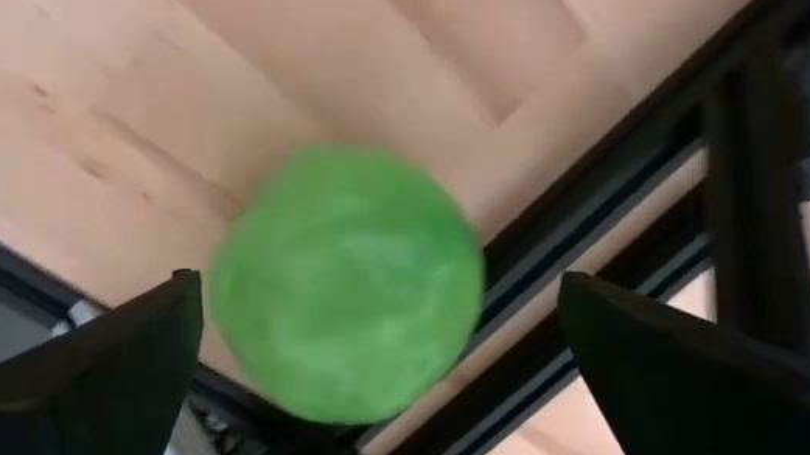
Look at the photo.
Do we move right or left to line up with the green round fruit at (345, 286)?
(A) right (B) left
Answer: B
